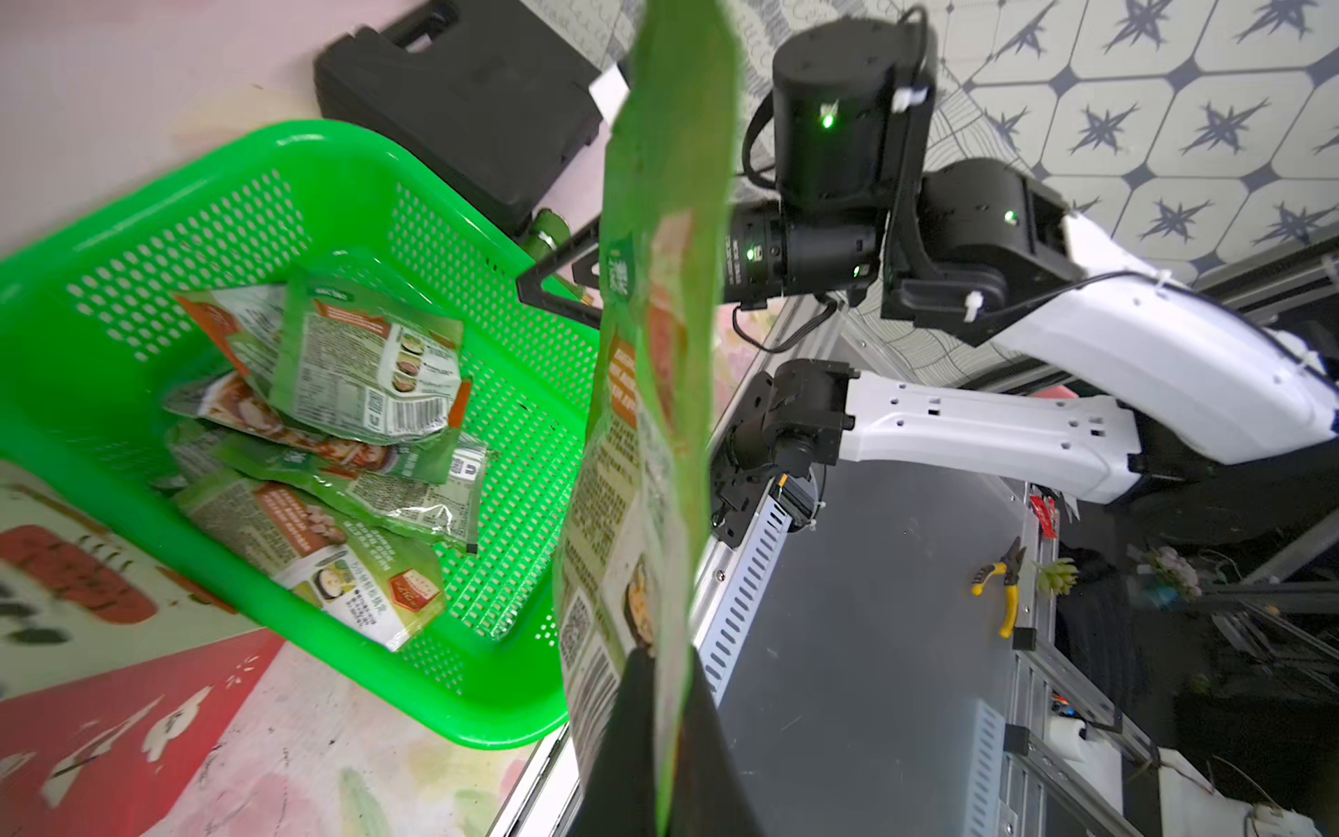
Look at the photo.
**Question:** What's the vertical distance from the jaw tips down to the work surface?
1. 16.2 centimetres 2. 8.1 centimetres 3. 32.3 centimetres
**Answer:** 3. 32.3 centimetres

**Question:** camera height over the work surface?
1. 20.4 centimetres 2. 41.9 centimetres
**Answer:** 2. 41.9 centimetres

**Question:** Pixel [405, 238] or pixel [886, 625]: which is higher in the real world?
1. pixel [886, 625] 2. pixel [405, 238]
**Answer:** 2. pixel [405, 238]

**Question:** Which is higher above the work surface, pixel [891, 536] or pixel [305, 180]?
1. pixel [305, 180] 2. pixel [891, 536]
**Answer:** 1. pixel [305, 180]

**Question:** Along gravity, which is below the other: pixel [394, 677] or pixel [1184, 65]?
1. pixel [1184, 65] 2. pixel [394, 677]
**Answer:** 2. pixel [394, 677]

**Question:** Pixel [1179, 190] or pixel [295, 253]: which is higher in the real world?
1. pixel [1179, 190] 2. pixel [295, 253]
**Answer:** 1. pixel [1179, 190]

